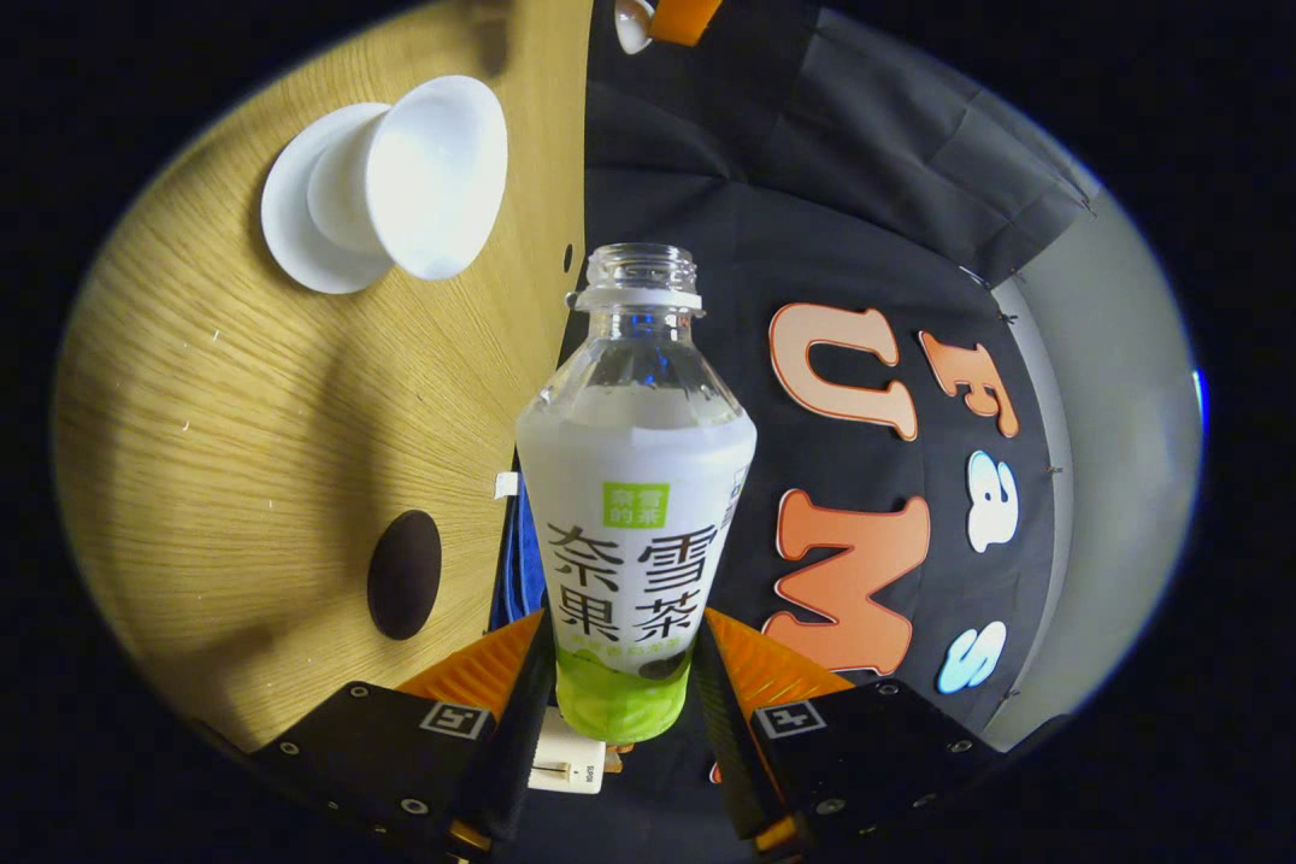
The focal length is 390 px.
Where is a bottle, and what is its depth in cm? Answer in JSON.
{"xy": [635, 432], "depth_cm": 7.1}
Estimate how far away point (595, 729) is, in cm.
11.3
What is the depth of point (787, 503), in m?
0.496
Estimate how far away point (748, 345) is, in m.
0.575
